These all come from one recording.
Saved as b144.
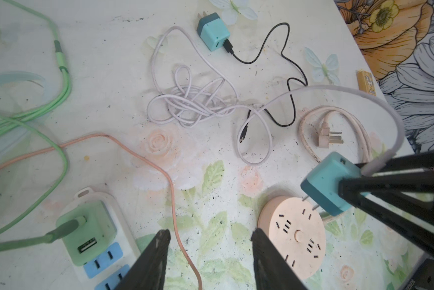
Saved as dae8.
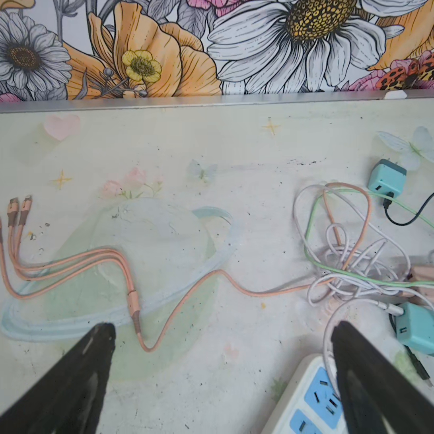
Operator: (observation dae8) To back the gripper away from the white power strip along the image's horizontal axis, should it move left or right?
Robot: left
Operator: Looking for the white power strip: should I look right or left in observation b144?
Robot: left
